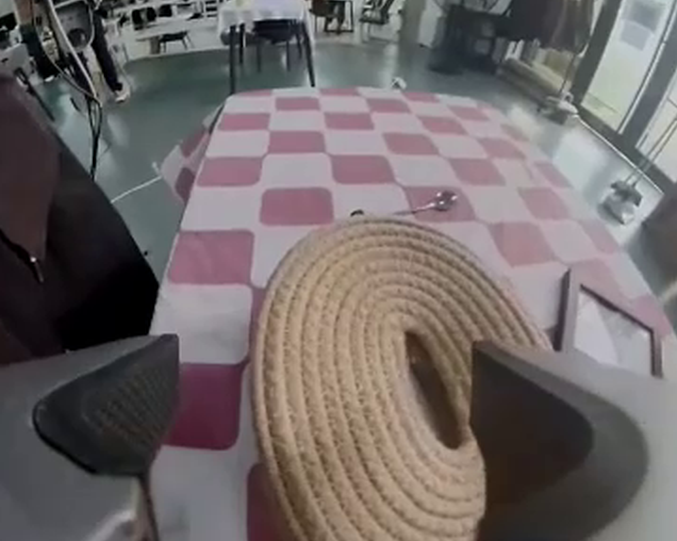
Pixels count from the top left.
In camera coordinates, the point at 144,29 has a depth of 234.8 cm.
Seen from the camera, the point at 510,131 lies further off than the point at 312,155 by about 11.1 cm.
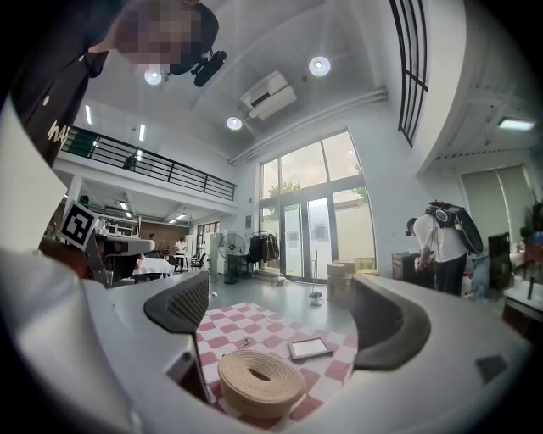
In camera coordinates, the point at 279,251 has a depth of 396.0 cm.
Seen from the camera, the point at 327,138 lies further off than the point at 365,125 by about 95.7 cm.
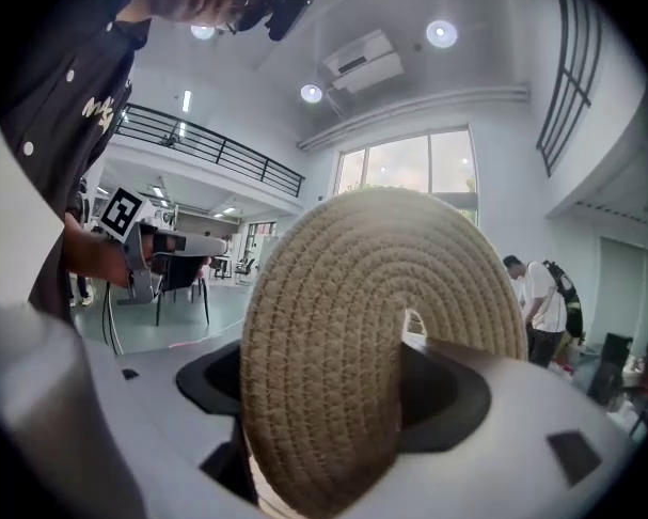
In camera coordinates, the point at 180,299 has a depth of 237.6 cm.
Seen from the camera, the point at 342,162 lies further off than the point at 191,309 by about 234.6 cm.
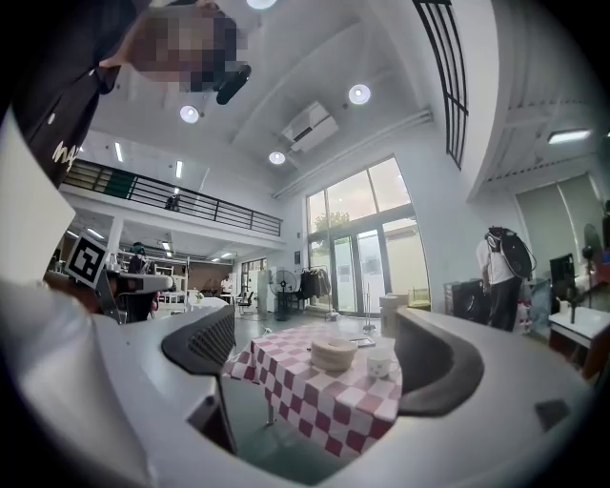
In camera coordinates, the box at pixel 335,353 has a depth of 49.1 cm.
